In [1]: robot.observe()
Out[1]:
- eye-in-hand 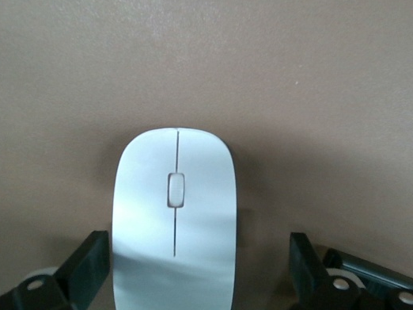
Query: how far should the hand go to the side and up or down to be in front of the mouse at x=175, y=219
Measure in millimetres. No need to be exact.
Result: Correction is 10mm to the left and 19mm up.
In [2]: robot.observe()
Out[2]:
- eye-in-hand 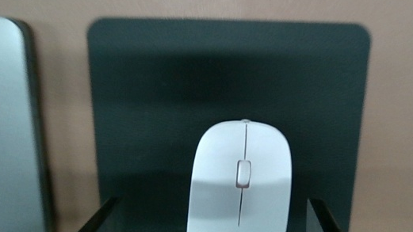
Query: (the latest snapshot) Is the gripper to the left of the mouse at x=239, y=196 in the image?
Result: yes
